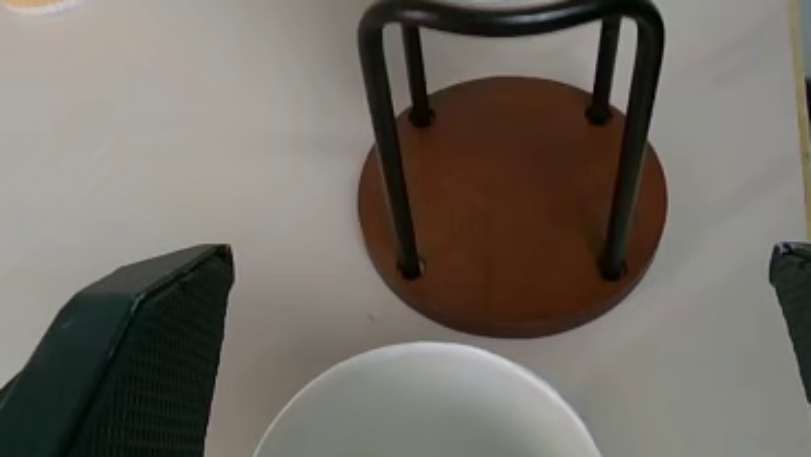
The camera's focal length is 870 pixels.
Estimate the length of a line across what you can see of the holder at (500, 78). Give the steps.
Physical size: about 7.0 cm
Edge pixels: (366, 80), (658, 76)
Apparent size = sqrt((658 - 366)^2 + (80 - 76)^2) = 292 px
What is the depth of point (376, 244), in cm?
28.4
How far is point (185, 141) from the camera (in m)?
0.328
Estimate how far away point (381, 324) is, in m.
0.276
